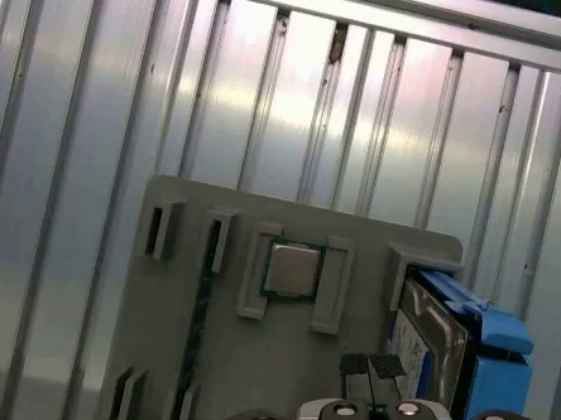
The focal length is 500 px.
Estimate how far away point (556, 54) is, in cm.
33.6
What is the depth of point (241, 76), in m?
0.331
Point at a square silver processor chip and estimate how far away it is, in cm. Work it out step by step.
Position in the image: (293, 264)
Opposite edges: (287, 295), (297, 244)
Size in the image = √((297 − 287)² + (295 − 244)²) = 52 px
Physical size ≈ 3.2 cm
Distance = focal length × physical size / size in the image = 500 × 3.2 / 52 = 30.8 cm
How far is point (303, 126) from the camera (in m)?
0.331
